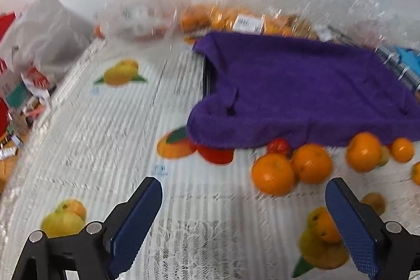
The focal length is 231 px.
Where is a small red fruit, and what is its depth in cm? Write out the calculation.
Location: (278, 145)
Opposite edges: (267, 145), (289, 147)
Span in pixels = sqrt((289 - 267)^2 + (147 - 145)^2) = 22 px
True span: about 2.3 cm
Distance = focal length * true span / span in pixels = 231 * 2.3 / 22 = 24.1 cm
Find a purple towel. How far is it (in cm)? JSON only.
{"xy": [308, 86], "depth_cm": 33.3}
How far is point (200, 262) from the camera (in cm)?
15.5
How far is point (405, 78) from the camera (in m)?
0.349
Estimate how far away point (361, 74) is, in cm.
37.8
